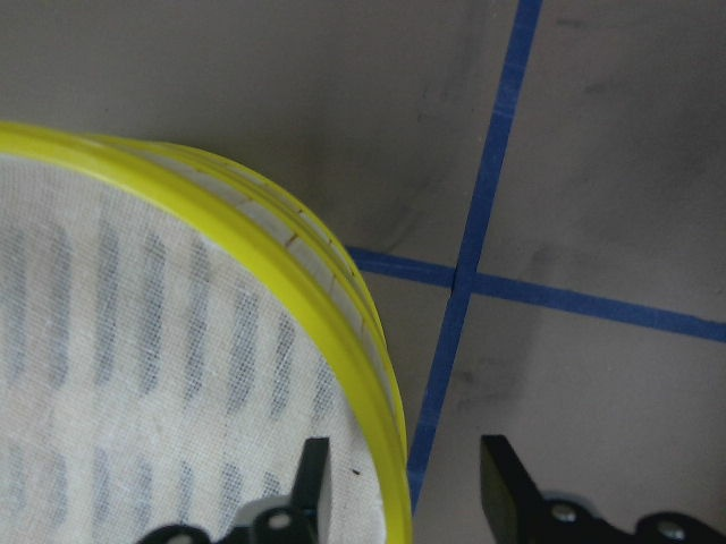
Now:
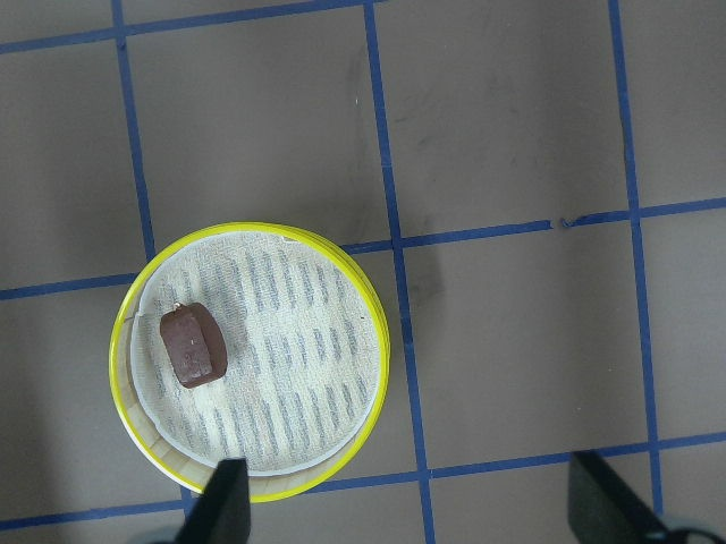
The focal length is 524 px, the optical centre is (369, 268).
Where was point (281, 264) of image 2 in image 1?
[191, 283]
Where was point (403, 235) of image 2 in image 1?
[482, 267]
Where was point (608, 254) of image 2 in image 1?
out of view
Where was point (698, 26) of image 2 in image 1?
out of view
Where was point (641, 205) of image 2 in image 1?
out of view
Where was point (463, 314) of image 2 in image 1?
[537, 451]
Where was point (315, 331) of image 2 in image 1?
[230, 471]
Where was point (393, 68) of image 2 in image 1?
out of view
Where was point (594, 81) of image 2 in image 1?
out of view
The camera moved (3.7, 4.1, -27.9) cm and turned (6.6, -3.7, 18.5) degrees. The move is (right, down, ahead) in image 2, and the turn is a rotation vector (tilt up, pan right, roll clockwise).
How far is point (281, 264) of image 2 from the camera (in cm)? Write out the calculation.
Match in image 1: (191, 283)
Lens distortion: small
Corrected for the turn = (191, 283) rotated by (-6.6, 3.7, -18.5) degrees = (248, 392)
Disparity in y = 392 - 264 = 128 px
Pixels from centre = 392 - 268 = 124 px
Depth = (focal length · move down - pixels from centre · move ahead) / disparity = (524 · 4.1 - 124 · (-27.9)) / 128 = (2148.4 - (-3459.6)) / 128 = 5608 / 128 = 43.8 cm
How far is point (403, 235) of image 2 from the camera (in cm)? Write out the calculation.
Match in image 1: (482, 267)
Lens distortion: small
Corrected for the turn = (482, 267) rotated by (-6.6, 3.7, -18.5) degrees = (521, 285)
Disparity in x = 521 - 403 = 118 px
Pixels from centre = 521 - 369 = 152 px
Depth = (focal length · move right - pixels from centre · move ahead) / disparity = (524 · 3.7 - 152 · (-27.9)) / 118 = (1938.8 - (-4240.8)) / 118 = 6179.6 / 118 = 52.4 cm
